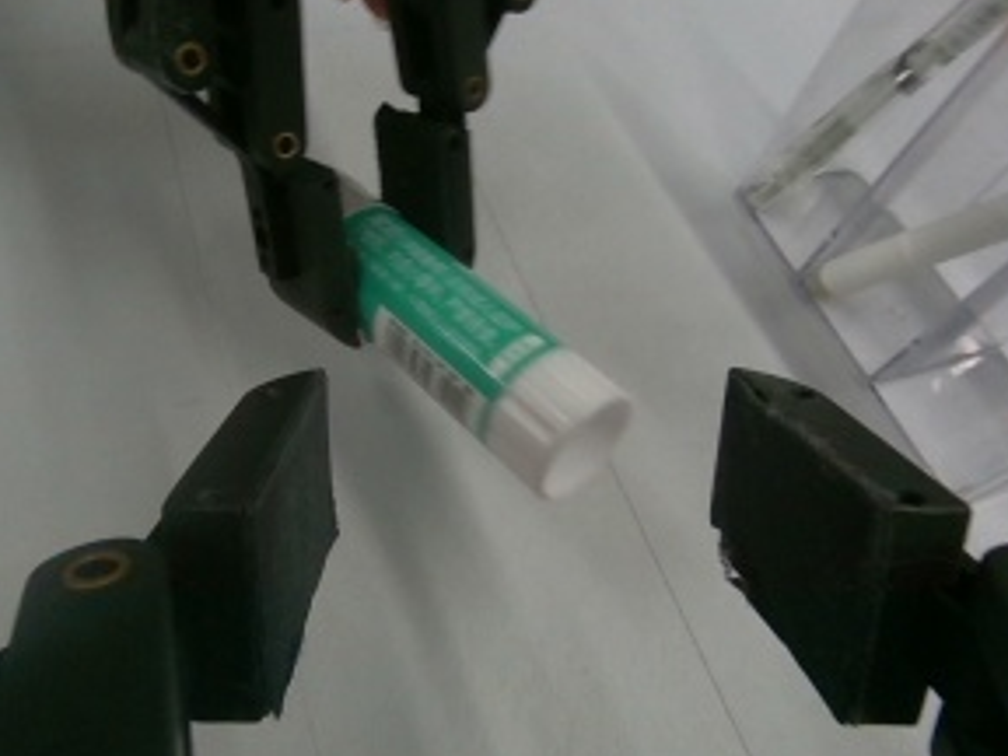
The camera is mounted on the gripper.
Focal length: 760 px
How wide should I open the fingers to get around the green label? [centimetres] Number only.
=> 2.2
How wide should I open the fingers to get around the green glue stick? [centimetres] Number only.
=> 2.3
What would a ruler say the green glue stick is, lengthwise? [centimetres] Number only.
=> 6.2
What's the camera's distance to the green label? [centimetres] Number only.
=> 14.8
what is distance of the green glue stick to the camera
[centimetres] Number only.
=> 13.5
